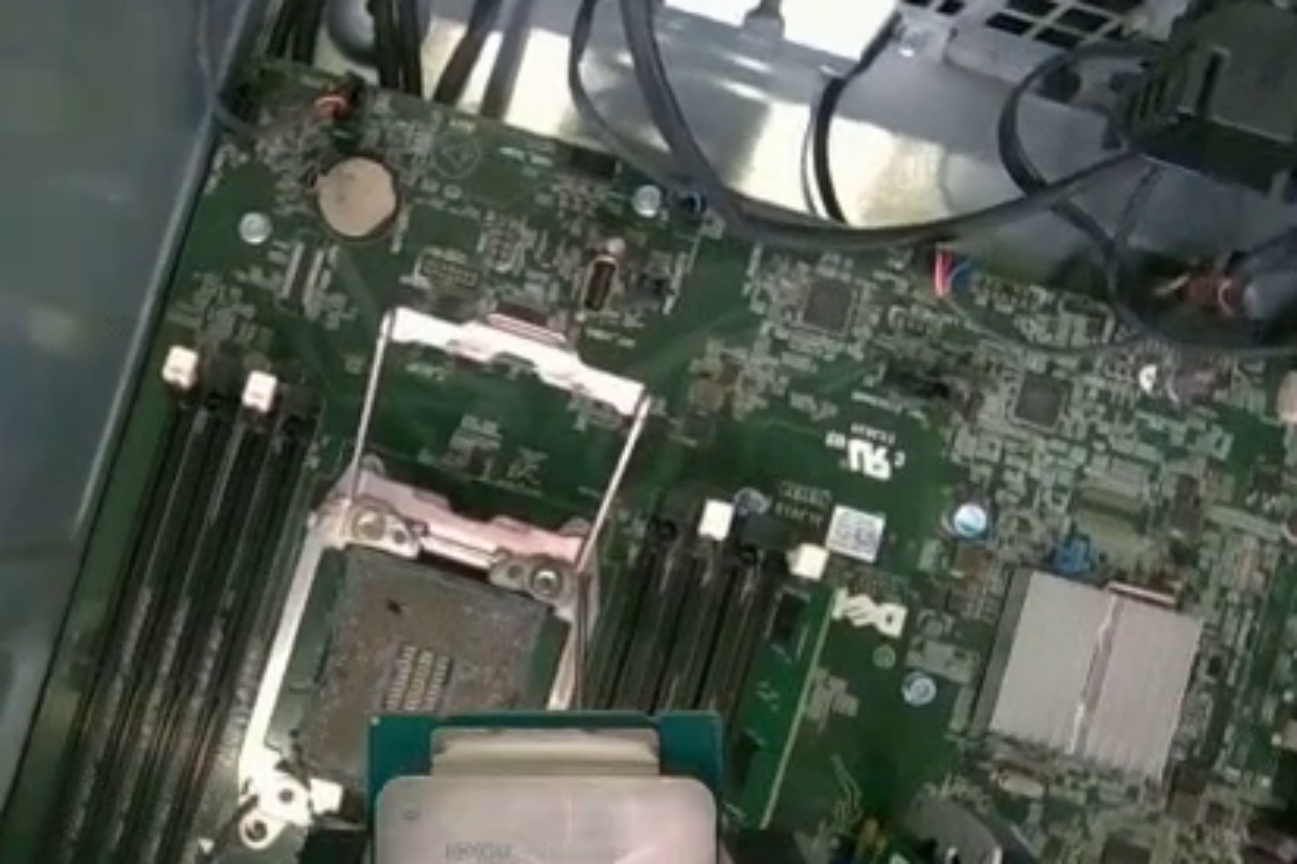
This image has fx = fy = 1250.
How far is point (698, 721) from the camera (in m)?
0.168
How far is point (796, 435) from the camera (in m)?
0.315
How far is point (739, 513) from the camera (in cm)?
30.1
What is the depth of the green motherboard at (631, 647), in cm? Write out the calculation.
Real size ≈ 29.7 cm
Opposite edges: (108, 491), (1243, 831)
Size in the image = √((1243 - 108)² + (831 - 491)²) = 1185 px
Distance = focal length × real size / size in the image = 1250 × 29.7 / 1185 = 31.3 cm
